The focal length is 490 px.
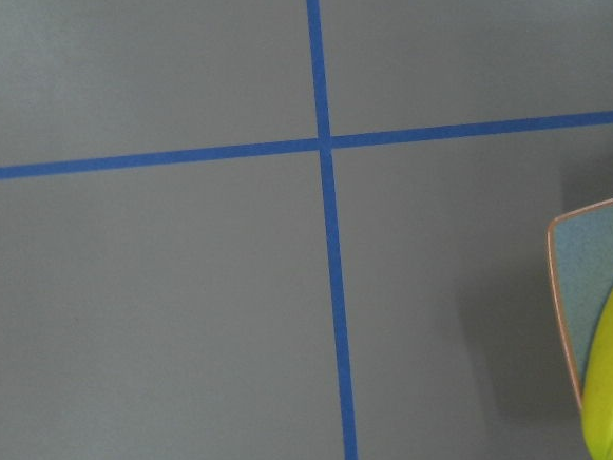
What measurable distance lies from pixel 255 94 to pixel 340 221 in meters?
0.123

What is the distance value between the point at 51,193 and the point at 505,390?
1.292ft

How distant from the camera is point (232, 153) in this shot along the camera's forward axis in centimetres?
39.3

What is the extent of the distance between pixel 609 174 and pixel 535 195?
0.061 m

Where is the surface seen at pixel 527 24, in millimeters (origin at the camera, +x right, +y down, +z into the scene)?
(176, -164, 390)

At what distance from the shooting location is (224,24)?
39.6cm

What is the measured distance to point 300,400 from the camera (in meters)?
0.386

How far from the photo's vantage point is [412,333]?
0.385 m

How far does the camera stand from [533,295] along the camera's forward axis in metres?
0.383

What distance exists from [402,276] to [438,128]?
12.2cm

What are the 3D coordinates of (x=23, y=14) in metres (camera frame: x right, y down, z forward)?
(-0.233, -0.178, 0.402)

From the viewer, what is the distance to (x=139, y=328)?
0.391 metres

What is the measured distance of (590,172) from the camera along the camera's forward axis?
38.5cm

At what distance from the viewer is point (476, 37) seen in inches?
15.37

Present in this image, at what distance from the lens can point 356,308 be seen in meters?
0.387

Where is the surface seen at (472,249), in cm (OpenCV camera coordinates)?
(13.0, 1.5, 38.6)

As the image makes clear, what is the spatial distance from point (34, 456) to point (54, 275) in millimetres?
145

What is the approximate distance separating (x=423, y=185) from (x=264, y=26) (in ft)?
0.594
